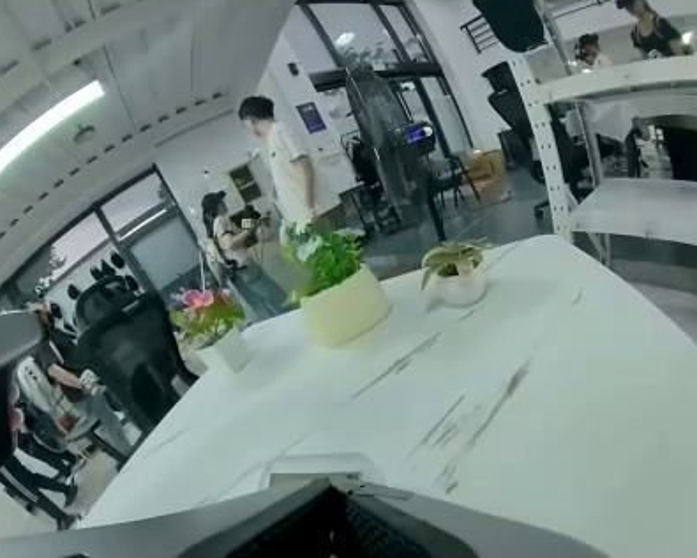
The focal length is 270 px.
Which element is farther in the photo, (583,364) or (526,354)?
(526,354)

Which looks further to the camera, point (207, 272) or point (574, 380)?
point (207, 272)

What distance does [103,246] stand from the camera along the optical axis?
8.738 feet

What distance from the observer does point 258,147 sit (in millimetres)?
3345

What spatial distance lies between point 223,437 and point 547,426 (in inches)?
13.17

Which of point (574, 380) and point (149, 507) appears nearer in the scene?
point (574, 380)

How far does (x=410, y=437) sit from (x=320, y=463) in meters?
0.079

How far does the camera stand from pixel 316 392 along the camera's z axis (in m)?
0.277

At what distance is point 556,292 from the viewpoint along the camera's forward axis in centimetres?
26.1

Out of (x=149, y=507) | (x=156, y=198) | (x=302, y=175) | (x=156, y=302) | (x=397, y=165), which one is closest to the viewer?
(x=149, y=507)

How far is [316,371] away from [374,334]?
9.0 centimetres

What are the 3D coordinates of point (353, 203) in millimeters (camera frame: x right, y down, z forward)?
(81, -1106, 3990)

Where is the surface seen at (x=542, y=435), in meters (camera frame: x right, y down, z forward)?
(0.129, 0.093, 0.131)

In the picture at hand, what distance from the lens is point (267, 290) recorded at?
243.4 centimetres

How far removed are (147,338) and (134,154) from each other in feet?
9.791

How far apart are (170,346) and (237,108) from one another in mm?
3368

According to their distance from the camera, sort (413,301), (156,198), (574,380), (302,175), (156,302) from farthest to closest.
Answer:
(156,198)
(302,175)
(156,302)
(413,301)
(574,380)

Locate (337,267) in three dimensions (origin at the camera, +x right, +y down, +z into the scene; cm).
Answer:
(-1.4, -1.5, 35.5)

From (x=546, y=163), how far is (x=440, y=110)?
226.40 inches

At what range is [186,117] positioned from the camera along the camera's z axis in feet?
9.394

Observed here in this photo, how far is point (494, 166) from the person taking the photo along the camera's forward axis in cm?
486.2

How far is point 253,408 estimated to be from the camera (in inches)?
11.78

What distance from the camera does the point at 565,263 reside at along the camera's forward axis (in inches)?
12.03
